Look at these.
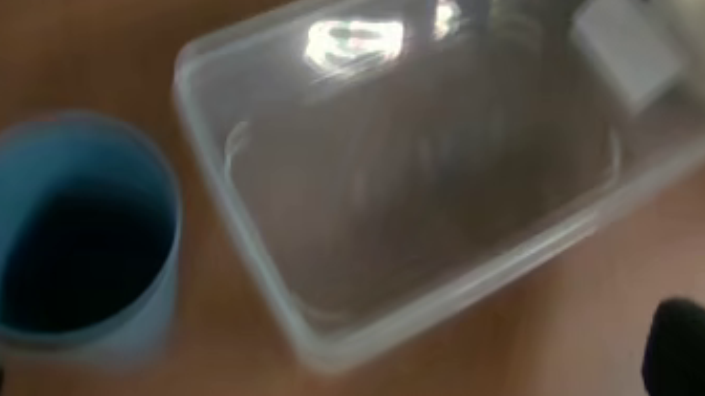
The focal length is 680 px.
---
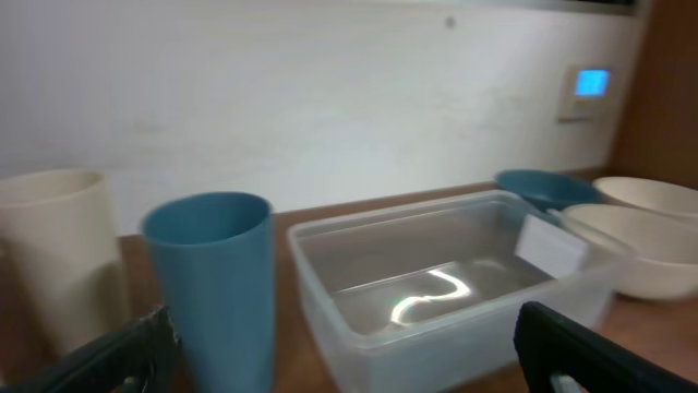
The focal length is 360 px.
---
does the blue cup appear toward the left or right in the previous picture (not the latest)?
left
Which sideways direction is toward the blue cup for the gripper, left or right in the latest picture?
left
